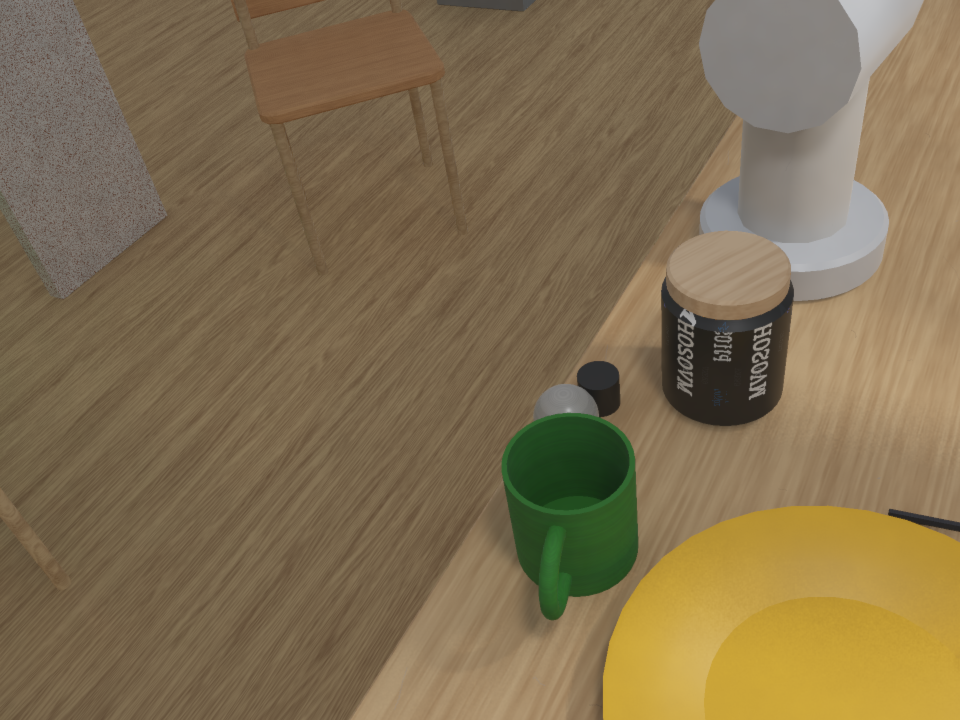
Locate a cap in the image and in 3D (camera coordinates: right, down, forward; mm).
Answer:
(601,385), at (81, 17, 611)

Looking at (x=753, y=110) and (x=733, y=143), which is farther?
(x=733, y=143)

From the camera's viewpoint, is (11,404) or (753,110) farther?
(11,404)

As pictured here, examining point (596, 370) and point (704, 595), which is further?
point (596, 370)

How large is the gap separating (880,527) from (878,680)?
0.087 m

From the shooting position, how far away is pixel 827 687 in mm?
464

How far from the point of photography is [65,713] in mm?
1551

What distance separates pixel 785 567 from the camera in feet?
1.677

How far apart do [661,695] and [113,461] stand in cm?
175.0

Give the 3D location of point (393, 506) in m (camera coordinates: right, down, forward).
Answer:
(-0.167, 0.283, 1.781)

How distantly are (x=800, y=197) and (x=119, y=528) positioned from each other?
1.581m

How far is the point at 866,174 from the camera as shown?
789 millimetres

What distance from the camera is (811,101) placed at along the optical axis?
0.579 metres

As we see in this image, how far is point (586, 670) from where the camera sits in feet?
1.619

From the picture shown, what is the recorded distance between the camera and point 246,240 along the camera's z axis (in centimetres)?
254.4

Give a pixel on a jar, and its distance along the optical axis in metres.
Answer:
(725,327), 0.544 metres

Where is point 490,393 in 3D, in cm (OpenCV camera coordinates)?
(2.2, 7.2, 197.1)

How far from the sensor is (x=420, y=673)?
506mm

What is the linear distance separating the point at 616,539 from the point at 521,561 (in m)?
0.066
